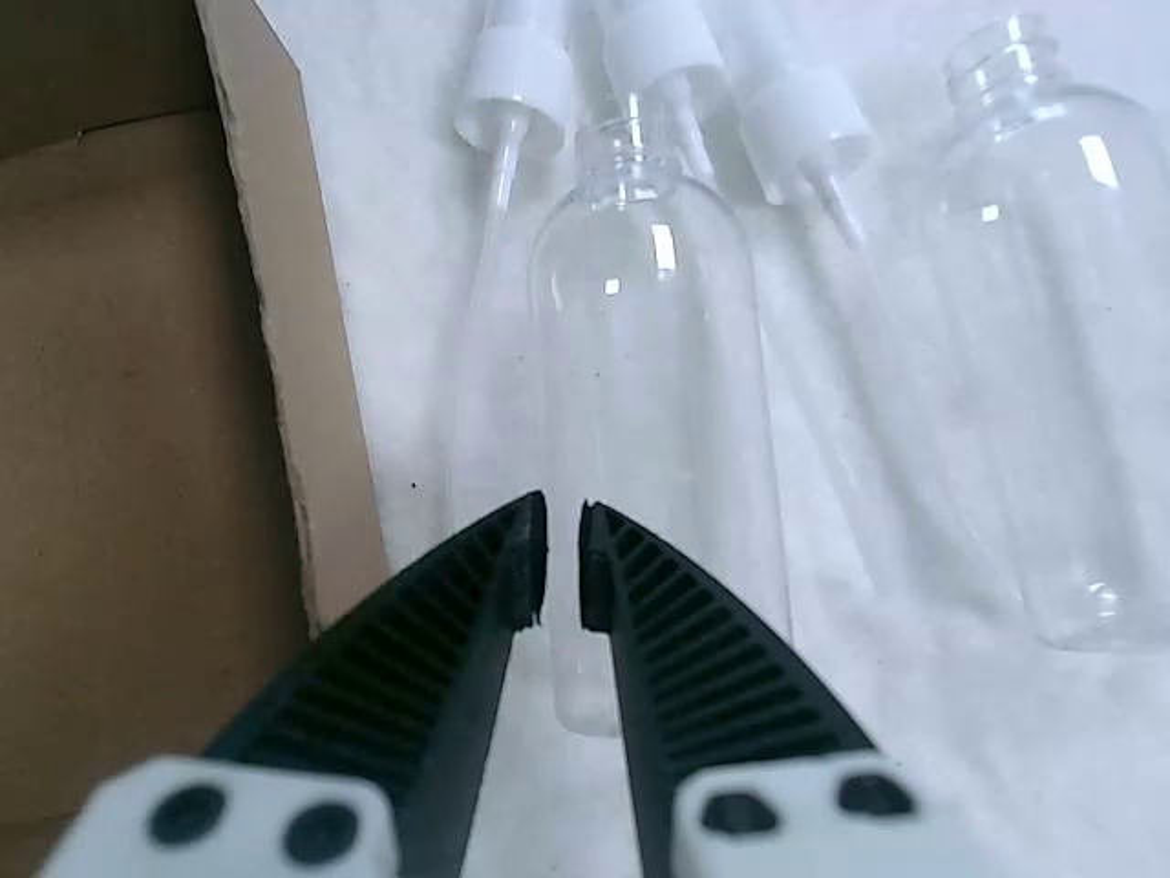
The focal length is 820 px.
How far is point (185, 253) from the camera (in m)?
0.188
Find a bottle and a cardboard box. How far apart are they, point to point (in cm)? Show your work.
Bottle: pixel (640, 275), depth ≈ 17.8 cm
Cardboard box: pixel (159, 547), depth ≈ 17.8 cm
Difference across the image ≈ 11.9 cm
Depth difference = 17.8 − 17.8 = 0.0 cm
Total distance = √(difference across the image² + depth difference²) = √(11.9² + 0.0²) = 11.9 cm
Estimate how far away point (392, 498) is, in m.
0.177
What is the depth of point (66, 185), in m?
0.193
